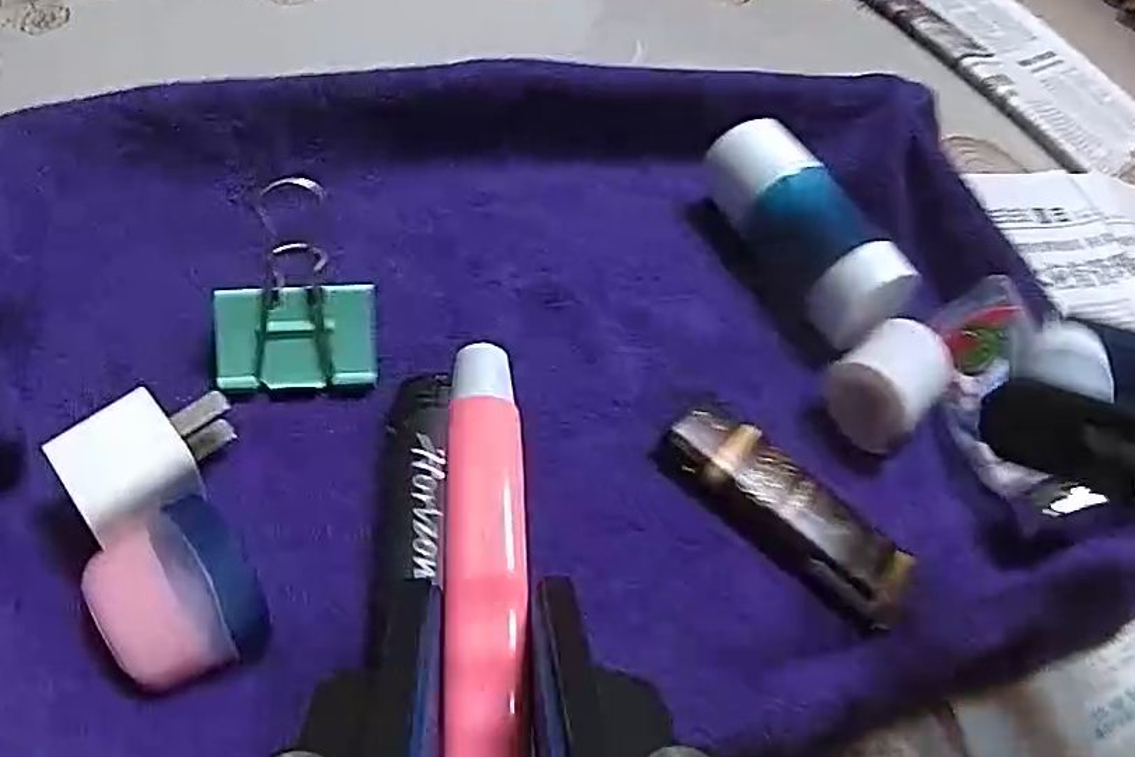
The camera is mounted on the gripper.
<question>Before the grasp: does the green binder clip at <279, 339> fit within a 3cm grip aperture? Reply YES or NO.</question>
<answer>NO</answer>
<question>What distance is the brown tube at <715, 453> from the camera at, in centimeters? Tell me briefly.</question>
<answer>Depth: 21.6cm.</answer>
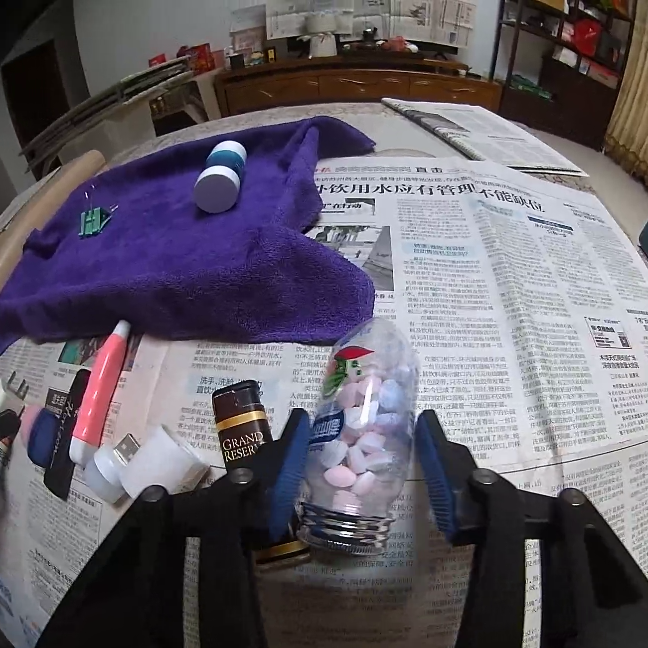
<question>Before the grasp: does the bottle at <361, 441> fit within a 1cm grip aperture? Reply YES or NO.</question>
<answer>NO</answer>
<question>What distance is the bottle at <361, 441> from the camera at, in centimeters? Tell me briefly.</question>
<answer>Depth: 9.4cm.</answer>
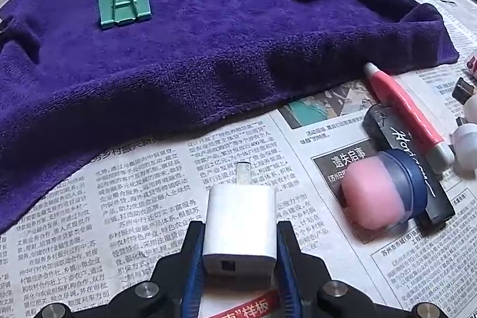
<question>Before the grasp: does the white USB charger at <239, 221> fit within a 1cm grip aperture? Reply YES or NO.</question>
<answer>NO</answer>
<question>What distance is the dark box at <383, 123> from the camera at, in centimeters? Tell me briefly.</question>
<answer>Depth: 16.3cm.</answer>
